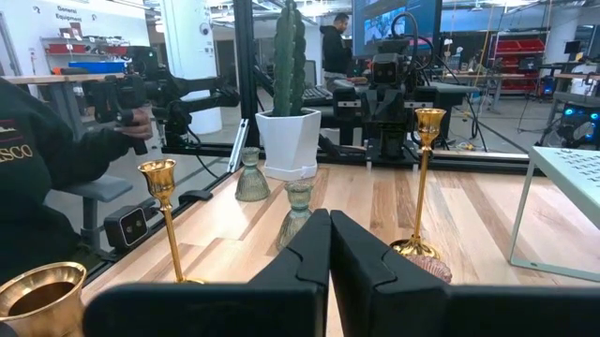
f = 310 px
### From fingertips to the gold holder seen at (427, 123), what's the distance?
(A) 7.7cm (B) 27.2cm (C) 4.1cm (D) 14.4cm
B

